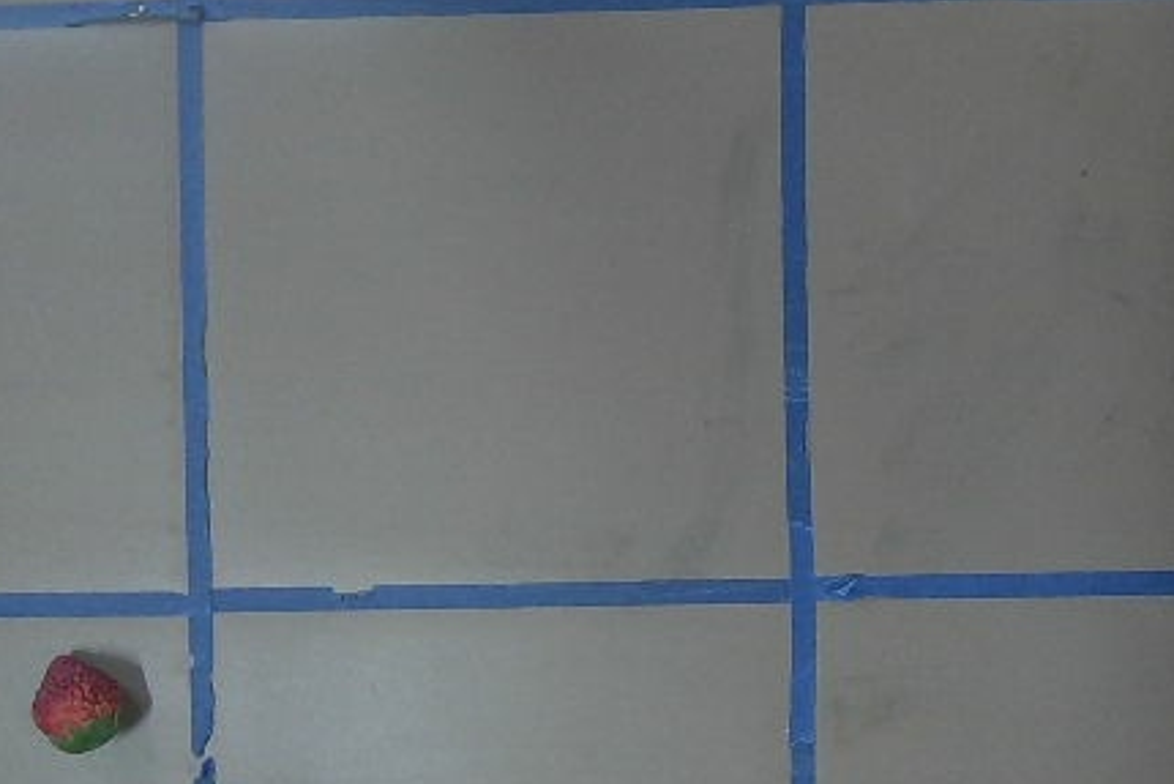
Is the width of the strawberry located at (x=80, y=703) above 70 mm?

no

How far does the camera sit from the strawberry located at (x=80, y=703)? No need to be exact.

487 mm

